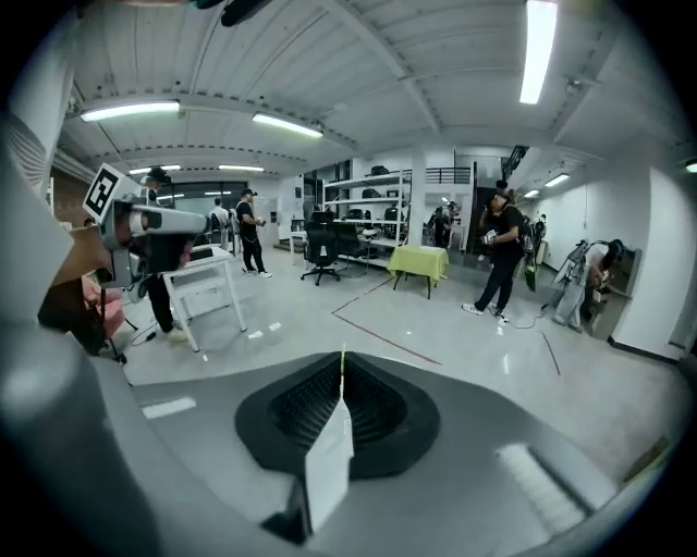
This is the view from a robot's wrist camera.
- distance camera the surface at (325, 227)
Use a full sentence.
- The range from the camera to the surface at (325, 227) is 2.36 meters.
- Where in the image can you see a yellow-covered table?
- (419, 260)
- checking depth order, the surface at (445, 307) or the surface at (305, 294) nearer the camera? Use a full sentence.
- Weighing the surface at (445, 307) against the surface at (305, 294) for camera distance, the nearer is the surface at (445, 307).
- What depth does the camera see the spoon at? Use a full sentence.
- This photo doesn't show any spoon.
